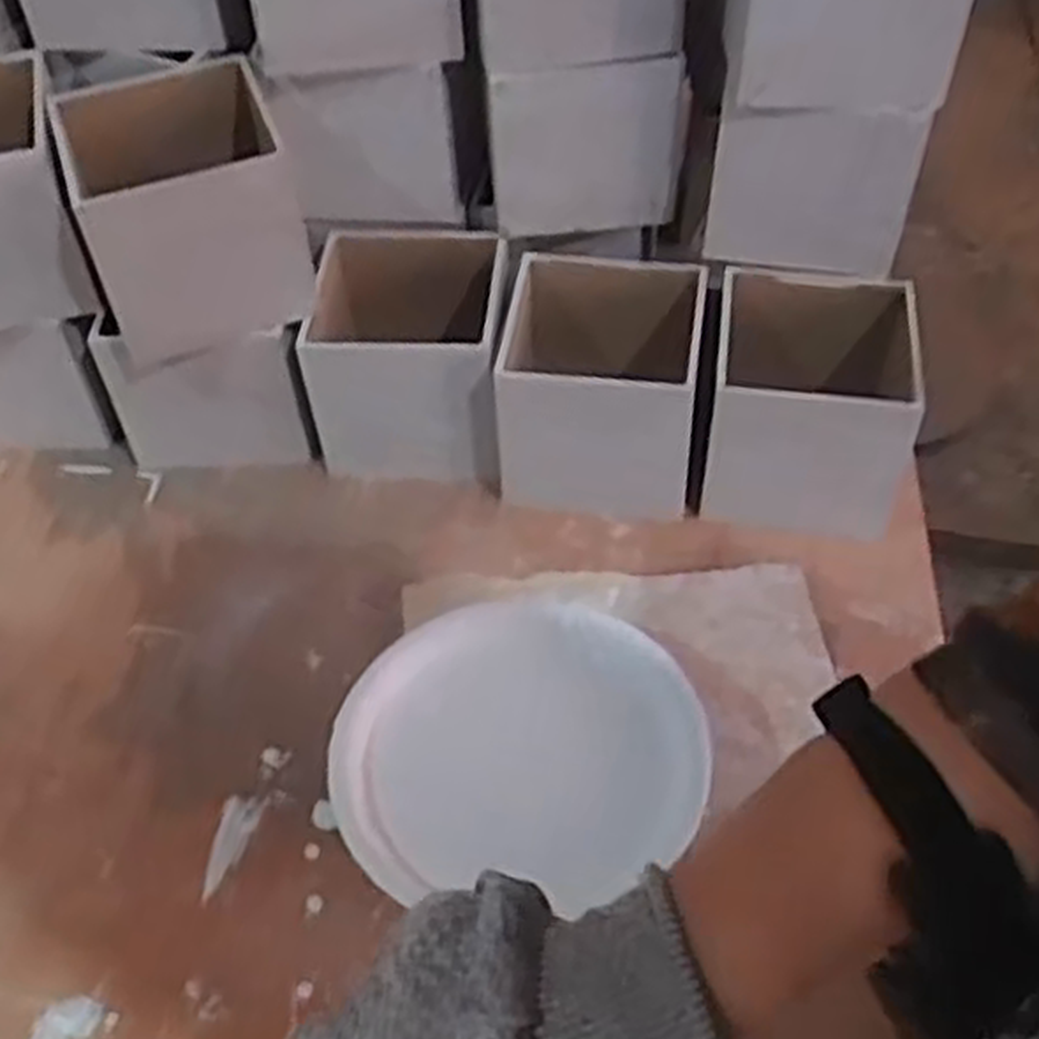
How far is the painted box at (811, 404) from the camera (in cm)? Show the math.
Edge pixels: (811, 275), (811, 534)
Actual size ≈ 15.1 cm
Size in pixels = 534 - 275 = 259 px
Focal length ≈ 1200 px
Distance from the camera = focal length * actual size / size in pixels = 1200 * 15.1 / 259 = 70.0 cm
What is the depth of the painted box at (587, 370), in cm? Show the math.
Edge pixels: (603, 259), (603, 516)
Actual size ≈ 15.2 cm
Size in pixels = 516 - 259 = 257 px
Distance from the camera = focal length * actual size / size in pixels = 1200 * 15.2 / 257 = 71.0 cm
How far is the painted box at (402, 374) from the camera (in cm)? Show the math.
Edge pixels: (397, 230), (397, 481)
Actual size ≈ 15.5 cm
Size in pixels = 481 - 230 = 251 px
Distance from the camera = focal length * actual size / size in pixels = 1200 * 15.5 / 251 = 74.1 cm
